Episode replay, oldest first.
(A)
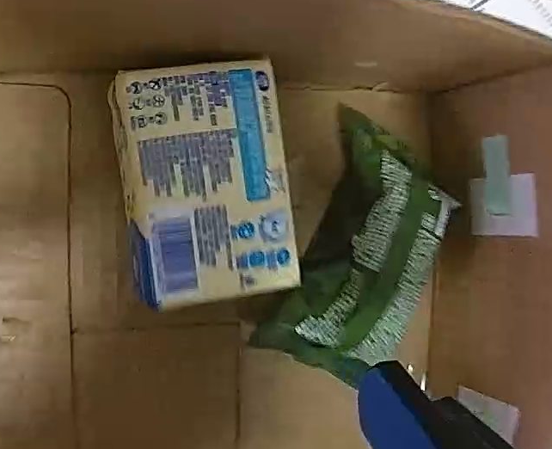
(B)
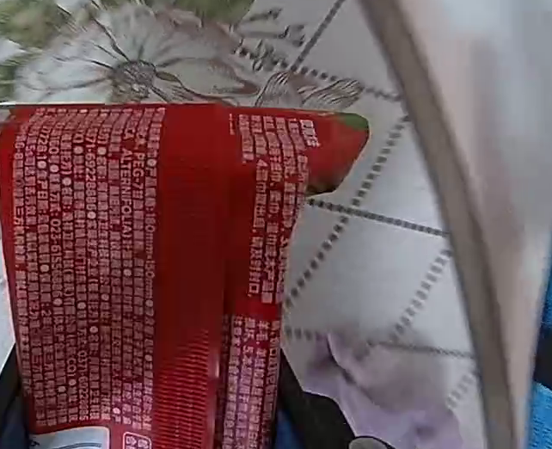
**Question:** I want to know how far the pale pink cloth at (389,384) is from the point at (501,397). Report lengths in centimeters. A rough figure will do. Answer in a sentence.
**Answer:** Between the pale pink cloth at (389,384) and the point at (501,397), the distance is 9 cm.

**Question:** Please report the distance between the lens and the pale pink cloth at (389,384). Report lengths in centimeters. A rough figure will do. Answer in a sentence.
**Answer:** In this image, the depth of the pale pink cloth at (389,384) is roughly 25 cm.

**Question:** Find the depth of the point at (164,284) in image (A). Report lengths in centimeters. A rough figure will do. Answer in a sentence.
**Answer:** The point at (164,284) in image (A) appears at a camera distance of 20 cm.

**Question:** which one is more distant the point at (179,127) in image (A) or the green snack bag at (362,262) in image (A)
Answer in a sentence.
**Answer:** When the point at (179,127) in image (A) and the green snack bag at (362,262) in image (A) are compared by camera distance, the farther is the green snack bag at (362,262) in image (A).

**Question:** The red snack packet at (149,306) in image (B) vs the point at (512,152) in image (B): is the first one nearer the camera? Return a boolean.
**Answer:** true

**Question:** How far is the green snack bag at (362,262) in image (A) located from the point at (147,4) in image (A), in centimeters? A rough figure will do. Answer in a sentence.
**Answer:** Between the green snack bag at (362,262) in image (A) and the point at (147,4) in image (A), the distance is 14 cm.

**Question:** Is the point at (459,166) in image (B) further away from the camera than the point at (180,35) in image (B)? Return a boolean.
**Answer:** true

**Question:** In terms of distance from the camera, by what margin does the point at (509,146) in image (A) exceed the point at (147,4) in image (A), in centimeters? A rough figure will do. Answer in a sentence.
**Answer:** Measured from the camera, the point at (509,146) in image (A) sits behind the point at (147,4) in image (A) by 10 cm.

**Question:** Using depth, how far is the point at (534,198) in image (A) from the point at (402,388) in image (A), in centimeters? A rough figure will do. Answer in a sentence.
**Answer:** The point at (534,198) in image (A) and the point at (402,388) in image (A) sit about 17 cm from each other.

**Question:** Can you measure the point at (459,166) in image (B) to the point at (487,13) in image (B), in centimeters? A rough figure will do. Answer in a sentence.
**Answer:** The distance separating the point at (459,166) in image (B) and the point at (487,13) in image (B) is roughly 10 cm.

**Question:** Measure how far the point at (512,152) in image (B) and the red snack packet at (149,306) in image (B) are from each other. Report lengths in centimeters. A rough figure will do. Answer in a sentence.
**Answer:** The segment joining the point at (512,152) in image (B) and the red snack packet at (149,306) in image (B) has a length of 26 cm.

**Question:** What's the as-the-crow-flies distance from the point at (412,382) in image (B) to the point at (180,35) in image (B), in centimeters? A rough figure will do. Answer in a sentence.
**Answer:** The vector from the point at (412,382) in image (B) to the point at (180,35) in image (B) has a length of 20 cm.

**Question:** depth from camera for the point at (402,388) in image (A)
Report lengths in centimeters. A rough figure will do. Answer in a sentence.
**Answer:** Seen from the camera, the point at (402,388) in image (A) lies at a depth of 10 cm.

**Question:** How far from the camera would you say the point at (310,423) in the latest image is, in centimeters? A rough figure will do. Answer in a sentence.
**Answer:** The camera sees the point at (310,423) in the latest image at a depth of 9 cm.

